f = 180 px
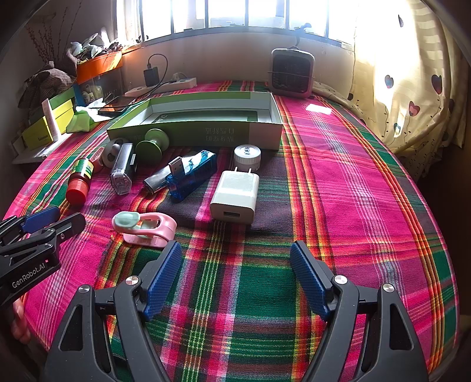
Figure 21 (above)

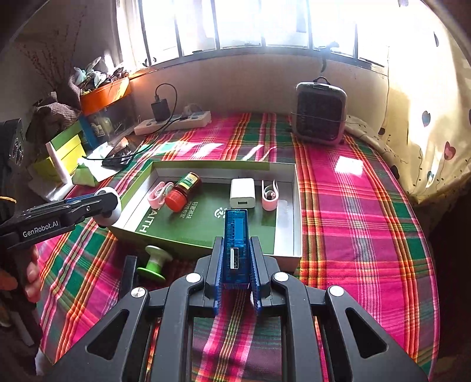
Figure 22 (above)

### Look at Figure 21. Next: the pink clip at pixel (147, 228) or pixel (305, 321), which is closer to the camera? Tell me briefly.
pixel (305, 321)

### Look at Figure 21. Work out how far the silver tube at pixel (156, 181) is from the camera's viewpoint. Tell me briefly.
Estimated at 0.160 meters.

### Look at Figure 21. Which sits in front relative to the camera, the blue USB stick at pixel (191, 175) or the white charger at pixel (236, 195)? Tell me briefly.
Pretty sure it's the white charger.

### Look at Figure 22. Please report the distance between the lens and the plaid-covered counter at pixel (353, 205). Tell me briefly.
Somewhere near 0.225 meters.

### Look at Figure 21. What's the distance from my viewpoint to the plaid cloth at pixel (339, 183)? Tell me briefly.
The depth is 0.171 meters.

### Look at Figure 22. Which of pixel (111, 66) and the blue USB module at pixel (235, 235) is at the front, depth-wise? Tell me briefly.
Going with the blue USB module at pixel (235, 235).

